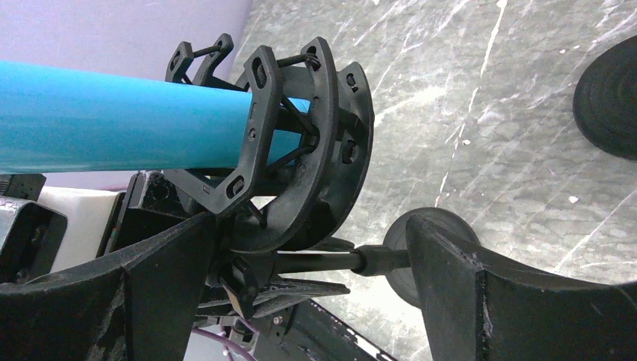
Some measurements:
Relative to the camera, is pixel (284, 333) nearer than pixel (35, 113)? no
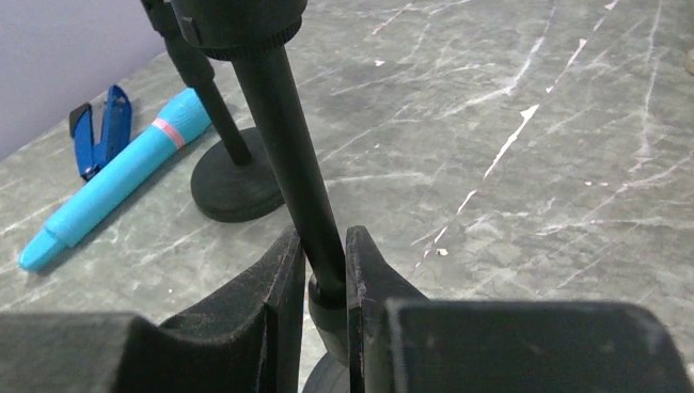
Relative to the camera, is pixel (342, 233) nearer than pixel (571, 240)? no
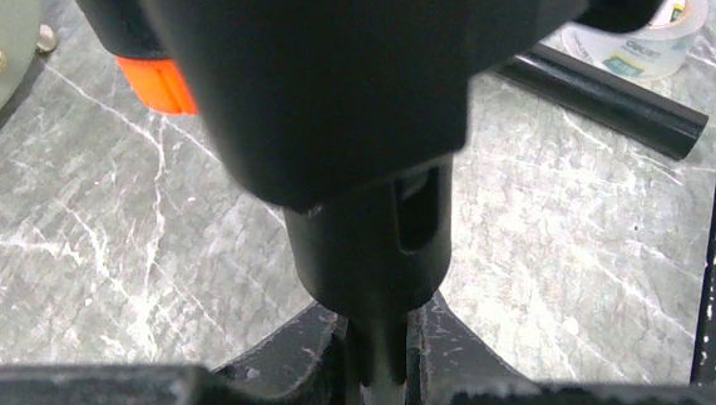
Relative to the camera, is pixel (492, 329) nearer than pixel (567, 103)? yes
